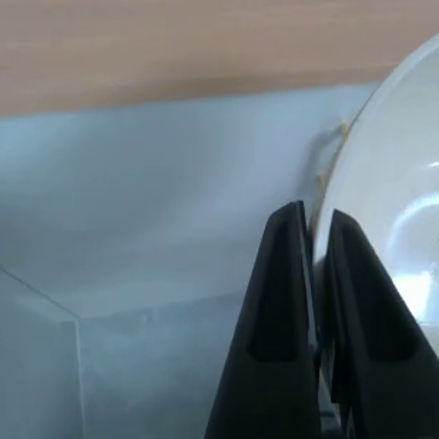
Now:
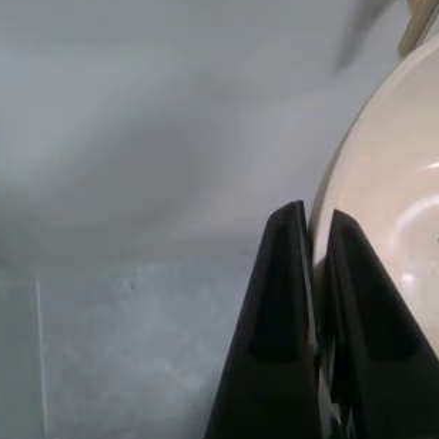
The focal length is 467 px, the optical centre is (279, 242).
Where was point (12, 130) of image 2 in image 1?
[63, 220]
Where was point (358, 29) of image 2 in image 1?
[309, 159]
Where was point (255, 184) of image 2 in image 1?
[239, 242]
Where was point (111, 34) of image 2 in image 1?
[143, 171]
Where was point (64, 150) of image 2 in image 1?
[97, 229]
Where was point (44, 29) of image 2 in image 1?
[100, 170]
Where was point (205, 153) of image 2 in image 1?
[201, 226]
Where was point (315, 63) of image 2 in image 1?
[281, 176]
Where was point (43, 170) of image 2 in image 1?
[78, 241]
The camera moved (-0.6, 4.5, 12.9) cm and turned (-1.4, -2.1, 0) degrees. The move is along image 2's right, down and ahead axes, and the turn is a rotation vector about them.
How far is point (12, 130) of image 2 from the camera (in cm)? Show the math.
Same point in image 1: (63, 220)
Lens distortion: small
Corrected for the turn = (63, 220) rotated by (1.4, 2.1, 0) degrees = (83, 209)
Disparity in y = 209 - 130 = 79 px
Pixels from centre = 209 - 242 = -33 px
Depth = (focal length * move down - pixels from centre * move ahead) / disparity = (467 * 4.5 - (-33) * 12.9) / 79 = (2101.5 - (-425.7)) / 79 = 2527.2 / 79 = 32.0 cm
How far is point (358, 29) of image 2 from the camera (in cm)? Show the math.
Same point in image 1: (309, 159)
Lens distortion: small
Corrected for the turn = (309, 159) rotated by (1.4, 2.1, 0) degrees = (326, 147)
Disparity in y = 147 - 29 = 118 px
Pixels from centre = 147 - 242 = -95 px
Depth = (focal length * move down - pixels from centre * move ahead) / disparity = (467 * 4.5 - (-95) * 12.9) / 118 = (2101.5 - (-1225.5)) / 118 = 3327 / 118 = 28.2 cm
